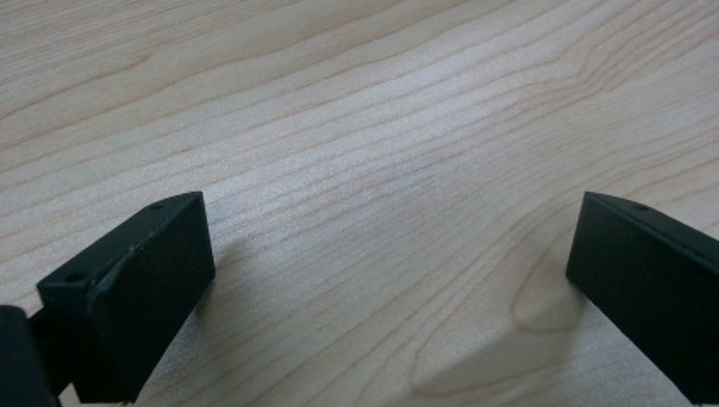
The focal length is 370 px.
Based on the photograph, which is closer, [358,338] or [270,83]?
[358,338]

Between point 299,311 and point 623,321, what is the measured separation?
0.070 meters

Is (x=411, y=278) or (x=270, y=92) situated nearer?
(x=411, y=278)

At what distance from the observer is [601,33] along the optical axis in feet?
0.440

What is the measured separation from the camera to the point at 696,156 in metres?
0.113

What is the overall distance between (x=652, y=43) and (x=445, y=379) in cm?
13.9

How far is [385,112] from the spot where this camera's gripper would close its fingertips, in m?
0.032

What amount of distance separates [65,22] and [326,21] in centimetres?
9.4

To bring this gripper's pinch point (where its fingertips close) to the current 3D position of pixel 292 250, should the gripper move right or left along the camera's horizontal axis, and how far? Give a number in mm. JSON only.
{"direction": "left", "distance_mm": 28}

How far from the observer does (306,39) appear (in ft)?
0.427

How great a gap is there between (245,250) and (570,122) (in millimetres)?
107

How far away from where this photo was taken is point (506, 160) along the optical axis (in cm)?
11.1

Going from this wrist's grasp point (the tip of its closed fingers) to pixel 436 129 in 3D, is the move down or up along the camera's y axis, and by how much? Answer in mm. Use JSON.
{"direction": "up", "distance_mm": 25}

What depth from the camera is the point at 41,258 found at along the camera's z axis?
0.097 metres

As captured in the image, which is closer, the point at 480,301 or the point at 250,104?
the point at 480,301

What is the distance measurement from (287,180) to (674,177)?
0.116m

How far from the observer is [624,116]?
119 mm

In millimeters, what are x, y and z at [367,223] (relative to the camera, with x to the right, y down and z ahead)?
(2, 5, 102)

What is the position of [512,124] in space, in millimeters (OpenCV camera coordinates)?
(49, -25, 117)

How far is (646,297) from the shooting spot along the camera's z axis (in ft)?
0.219

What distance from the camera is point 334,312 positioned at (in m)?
0.093

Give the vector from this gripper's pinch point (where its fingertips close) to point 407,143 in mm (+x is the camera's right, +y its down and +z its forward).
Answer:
(5, -20, 1)

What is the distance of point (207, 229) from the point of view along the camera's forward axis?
0.277 feet

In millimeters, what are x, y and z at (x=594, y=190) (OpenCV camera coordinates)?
(69, -4, 108)

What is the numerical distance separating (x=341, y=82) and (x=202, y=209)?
0.212 ft
